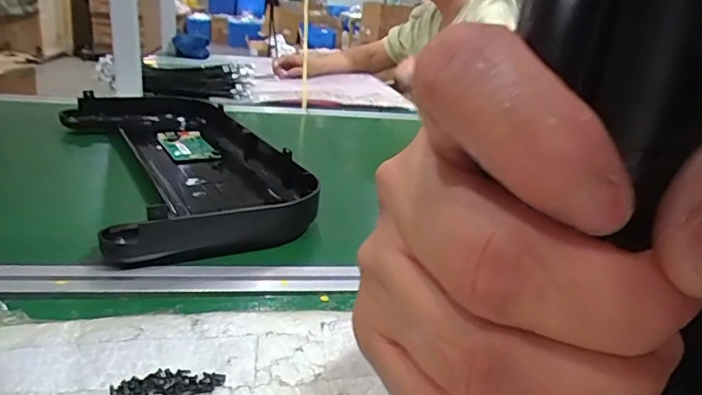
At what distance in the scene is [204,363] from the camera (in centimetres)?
32.6

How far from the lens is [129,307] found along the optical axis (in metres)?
0.390

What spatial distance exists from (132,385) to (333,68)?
1246mm

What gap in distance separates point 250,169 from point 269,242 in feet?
0.693

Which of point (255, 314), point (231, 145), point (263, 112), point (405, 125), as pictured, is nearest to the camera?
point (255, 314)

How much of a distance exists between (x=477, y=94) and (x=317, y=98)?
1.065 meters

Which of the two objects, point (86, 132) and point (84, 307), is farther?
point (86, 132)

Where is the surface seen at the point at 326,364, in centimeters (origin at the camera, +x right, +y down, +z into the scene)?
(-1.5, 10.2, 33.6)

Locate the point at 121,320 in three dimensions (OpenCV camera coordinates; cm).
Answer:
(-14.8, 7.9, 35.6)

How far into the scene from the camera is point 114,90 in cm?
105.2

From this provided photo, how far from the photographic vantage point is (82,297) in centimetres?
39.5

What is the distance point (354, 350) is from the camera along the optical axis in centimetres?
35.0

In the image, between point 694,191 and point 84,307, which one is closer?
point 694,191

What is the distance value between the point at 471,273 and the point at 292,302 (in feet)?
1.090

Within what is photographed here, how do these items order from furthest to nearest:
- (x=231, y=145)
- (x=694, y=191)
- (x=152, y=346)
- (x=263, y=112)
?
(x=263, y=112), (x=231, y=145), (x=152, y=346), (x=694, y=191)

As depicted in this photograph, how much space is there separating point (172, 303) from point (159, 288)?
0.027m

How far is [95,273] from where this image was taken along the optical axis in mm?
426

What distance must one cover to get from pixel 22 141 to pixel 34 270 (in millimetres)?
460

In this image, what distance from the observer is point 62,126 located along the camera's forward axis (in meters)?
0.777

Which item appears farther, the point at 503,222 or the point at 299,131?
the point at 299,131

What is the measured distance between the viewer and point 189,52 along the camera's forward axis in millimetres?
1594

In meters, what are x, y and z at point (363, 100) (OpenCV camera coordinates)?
(0.026, -0.202, 1.150)

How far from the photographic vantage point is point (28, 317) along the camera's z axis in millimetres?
363
